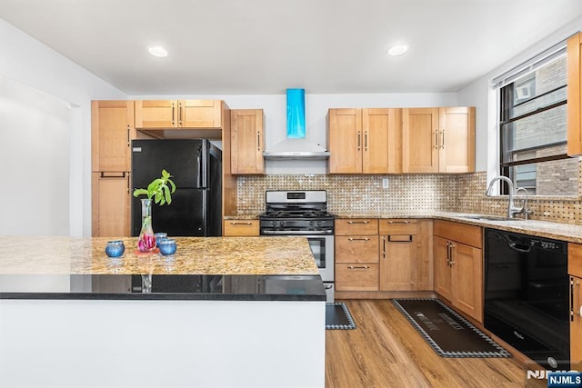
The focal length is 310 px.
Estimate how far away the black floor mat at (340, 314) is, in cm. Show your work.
Edges: (325, 324), (355, 324)
Real size ≈ 28.4 cm
Size in pixels = 355 − 325 = 30 px
Distance from the camera = focal length × real size / size in pixels = 310 × 28.4 / 30 = 293.5 cm
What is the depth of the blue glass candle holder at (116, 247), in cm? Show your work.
Edges: (105, 248), (125, 248)
Real size ≈ 8.8 cm
Size in pixels = 125 − 105 = 20 px
Distance from the camera = focal length × real size / size in pixels = 310 × 8.8 / 20 = 136.4 cm
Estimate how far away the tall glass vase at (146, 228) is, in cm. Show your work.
Edges: (146, 198), (146, 252)
Real size ≈ 25.7 cm
Size in pixels = 252 − 198 = 54 px
Distance from the camera = focal length × real size / size in pixels = 310 × 25.7 / 54 = 147.5 cm
